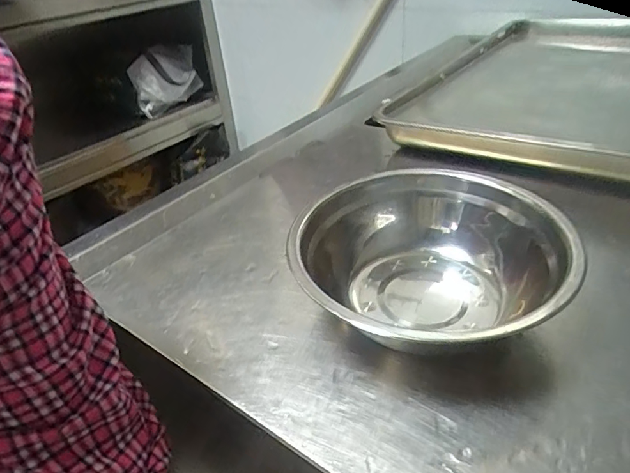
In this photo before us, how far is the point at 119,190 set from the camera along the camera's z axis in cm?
151.3

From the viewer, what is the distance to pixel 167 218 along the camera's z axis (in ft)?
1.627

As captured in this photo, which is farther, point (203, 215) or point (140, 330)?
point (203, 215)

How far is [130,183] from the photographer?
152.3 centimetres

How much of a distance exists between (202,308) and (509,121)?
48.9 centimetres

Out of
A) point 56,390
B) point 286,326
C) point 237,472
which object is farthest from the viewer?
point 237,472

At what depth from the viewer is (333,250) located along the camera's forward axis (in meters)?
0.346

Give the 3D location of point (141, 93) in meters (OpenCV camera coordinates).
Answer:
(-0.538, -0.444, 1.410)

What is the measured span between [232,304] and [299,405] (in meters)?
0.113

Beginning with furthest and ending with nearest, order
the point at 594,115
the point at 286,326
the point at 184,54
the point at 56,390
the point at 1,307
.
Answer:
the point at 184,54 → the point at 594,115 → the point at 286,326 → the point at 56,390 → the point at 1,307

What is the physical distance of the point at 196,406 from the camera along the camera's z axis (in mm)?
350

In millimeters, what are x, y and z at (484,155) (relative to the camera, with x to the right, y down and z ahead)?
(190, -91, 511)

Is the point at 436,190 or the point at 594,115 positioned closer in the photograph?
the point at 436,190

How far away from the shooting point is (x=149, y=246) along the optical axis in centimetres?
46.0

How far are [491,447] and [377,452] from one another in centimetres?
6.3

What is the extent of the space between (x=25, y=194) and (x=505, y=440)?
0.286m

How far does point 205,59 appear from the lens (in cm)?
147.2

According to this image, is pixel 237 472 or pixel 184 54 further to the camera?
pixel 184 54

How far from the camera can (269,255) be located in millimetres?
431

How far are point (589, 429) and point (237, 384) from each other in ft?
0.689

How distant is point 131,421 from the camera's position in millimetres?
295

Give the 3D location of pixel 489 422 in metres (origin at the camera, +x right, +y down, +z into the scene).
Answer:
(0.101, 0.108, 0.264)

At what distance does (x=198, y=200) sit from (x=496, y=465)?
39.4cm
